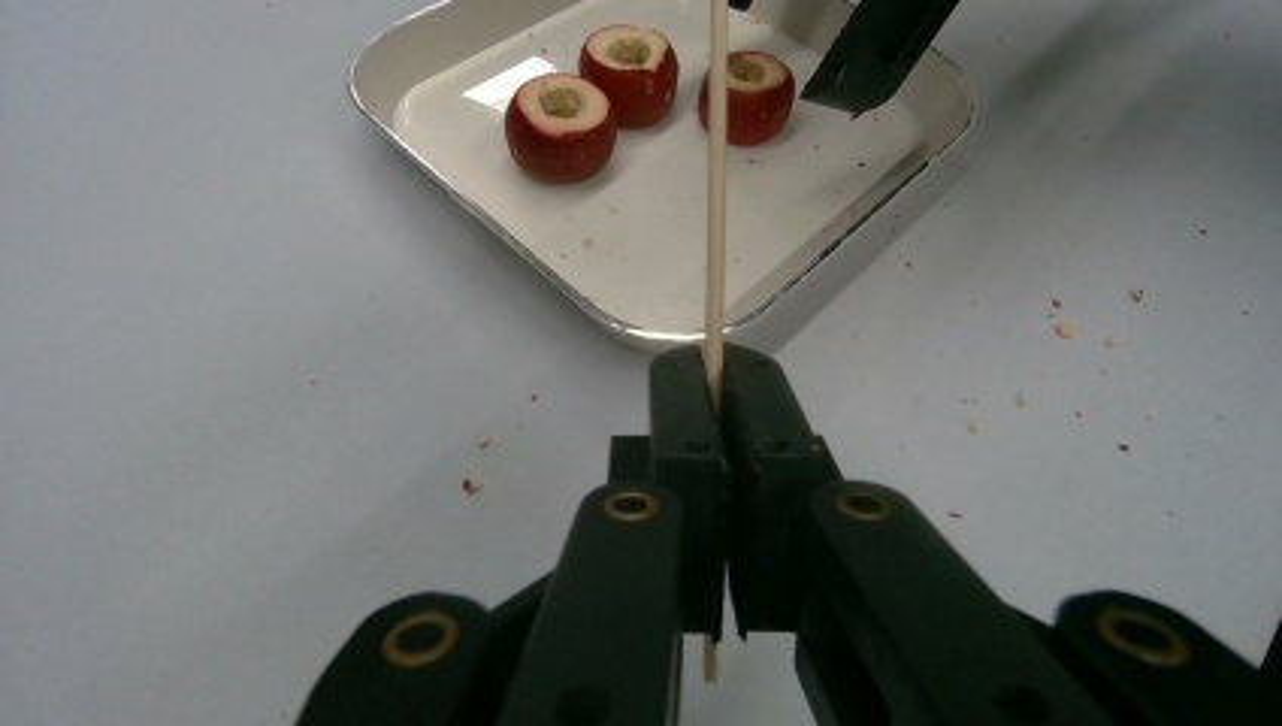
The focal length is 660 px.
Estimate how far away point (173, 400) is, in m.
0.154
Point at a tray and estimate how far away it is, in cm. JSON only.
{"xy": [606, 234], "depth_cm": 18.3}
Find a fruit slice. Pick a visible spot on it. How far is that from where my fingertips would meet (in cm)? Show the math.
Where the fingertips would meet: pixel (697, 406), depth ≈ 11.4 cm
Fruit slice: pixel (557, 116), depth ≈ 19.0 cm
Ahead = object depth - fingertip depth = 19.0 - 11.4 = 7.6 cm
Right of the fingertips ≈ -3.4 cm
Down from the fingertips ≈ -7.9 cm
Total distance = √(ahead² + right² + down²) = √(7.6² + (-3.4)² + (-7.9)²) = 11.5 cm
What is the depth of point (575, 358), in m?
0.166
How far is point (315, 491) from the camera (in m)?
0.145
